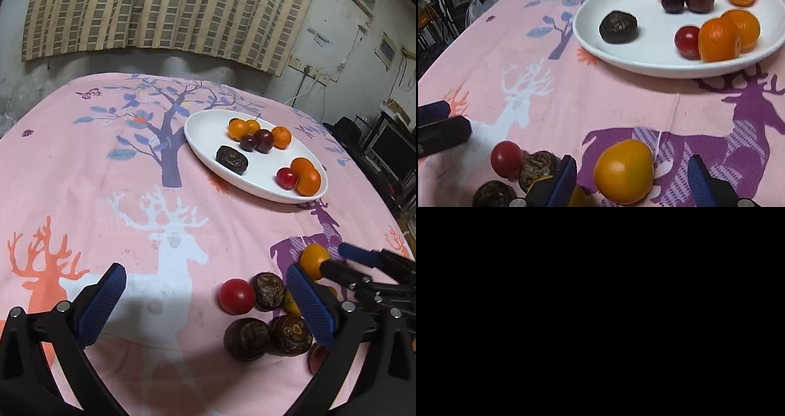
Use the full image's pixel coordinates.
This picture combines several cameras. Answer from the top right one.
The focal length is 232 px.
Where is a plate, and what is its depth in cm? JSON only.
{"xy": [642, 55], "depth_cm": 23.3}
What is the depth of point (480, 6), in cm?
99.4
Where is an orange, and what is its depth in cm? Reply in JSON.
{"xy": [624, 170], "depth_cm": 12.9}
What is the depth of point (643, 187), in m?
0.13
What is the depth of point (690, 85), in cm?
19.9
